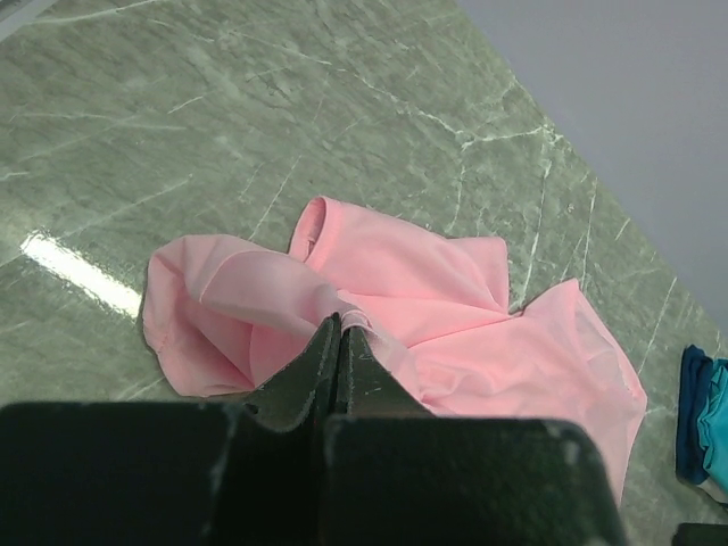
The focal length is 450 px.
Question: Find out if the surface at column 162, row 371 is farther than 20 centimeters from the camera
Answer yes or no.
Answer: yes

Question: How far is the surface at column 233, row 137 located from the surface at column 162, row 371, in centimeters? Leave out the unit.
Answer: 18.0

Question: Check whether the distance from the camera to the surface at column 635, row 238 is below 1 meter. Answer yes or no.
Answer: yes

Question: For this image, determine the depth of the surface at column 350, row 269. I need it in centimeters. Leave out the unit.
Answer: 35.4

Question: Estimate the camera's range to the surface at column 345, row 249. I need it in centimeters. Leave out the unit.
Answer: 35.2

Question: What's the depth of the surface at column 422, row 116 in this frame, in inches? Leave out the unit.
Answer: 18.0

